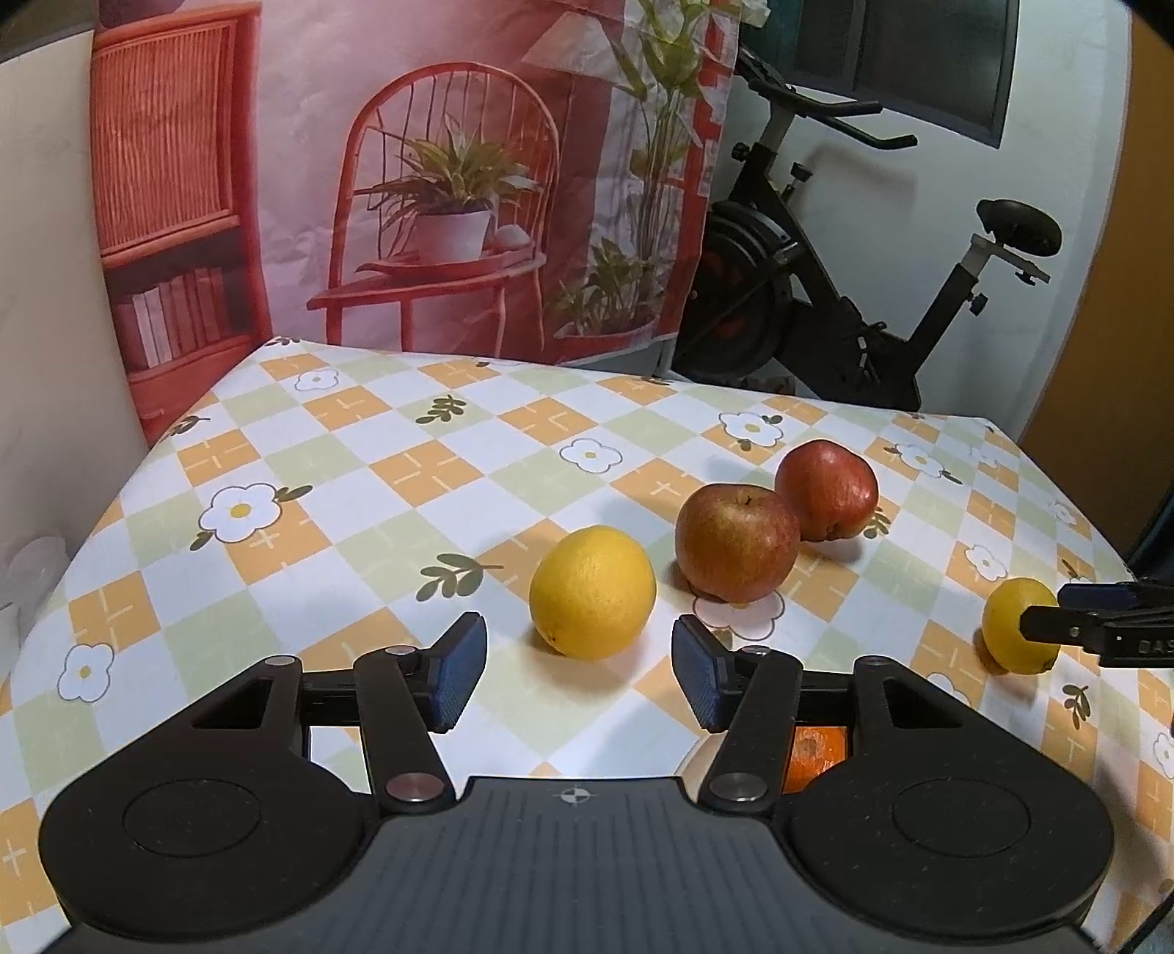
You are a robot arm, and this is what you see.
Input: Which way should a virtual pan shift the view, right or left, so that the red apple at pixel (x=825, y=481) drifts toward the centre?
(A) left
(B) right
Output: B
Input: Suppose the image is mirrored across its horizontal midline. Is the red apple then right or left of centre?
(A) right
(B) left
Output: A
